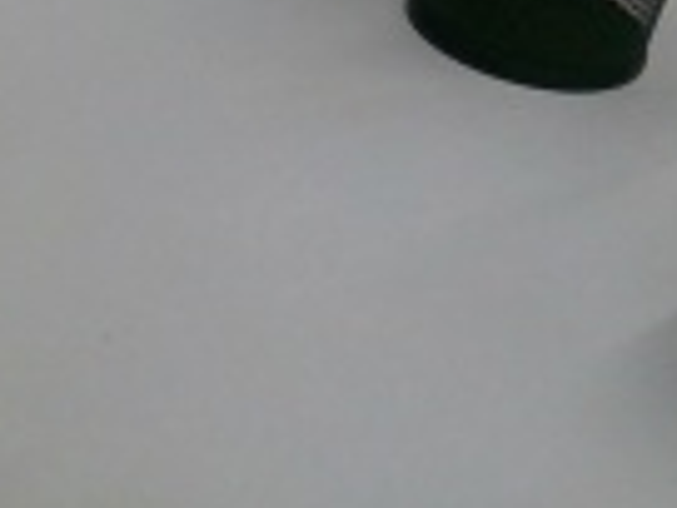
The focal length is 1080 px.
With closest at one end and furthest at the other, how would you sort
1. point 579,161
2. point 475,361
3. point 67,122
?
point 475,361
point 67,122
point 579,161

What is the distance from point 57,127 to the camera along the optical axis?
10.86 inches

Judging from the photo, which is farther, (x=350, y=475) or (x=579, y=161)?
(x=579, y=161)

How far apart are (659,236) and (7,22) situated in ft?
0.64

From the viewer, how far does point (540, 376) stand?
23.7cm

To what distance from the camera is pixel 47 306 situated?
22.4cm

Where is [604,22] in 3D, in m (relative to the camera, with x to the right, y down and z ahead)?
(0.081, -0.071, 0.331)

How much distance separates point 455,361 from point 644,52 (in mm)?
167

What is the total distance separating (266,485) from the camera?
0.654ft

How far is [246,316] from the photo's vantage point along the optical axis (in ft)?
0.77

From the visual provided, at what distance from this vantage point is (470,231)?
0.27 m

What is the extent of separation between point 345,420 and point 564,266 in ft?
0.27

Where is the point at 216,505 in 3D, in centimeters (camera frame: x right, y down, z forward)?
(-2.2, 4.4, 19.3)

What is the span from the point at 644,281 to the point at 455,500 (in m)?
0.09

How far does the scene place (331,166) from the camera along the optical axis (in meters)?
0.28

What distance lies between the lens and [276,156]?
0.28 metres

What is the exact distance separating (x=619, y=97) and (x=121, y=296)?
0.19 metres

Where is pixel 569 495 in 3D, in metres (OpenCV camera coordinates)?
(0.044, 0.046, 0.212)

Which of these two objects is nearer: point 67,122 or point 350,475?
point 350,475

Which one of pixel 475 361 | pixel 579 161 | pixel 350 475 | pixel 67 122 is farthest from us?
pixel 579 161

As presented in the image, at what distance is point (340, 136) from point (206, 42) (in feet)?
0.19

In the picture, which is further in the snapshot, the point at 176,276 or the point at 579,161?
the point at 579,161

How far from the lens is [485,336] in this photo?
24.4 centimetres
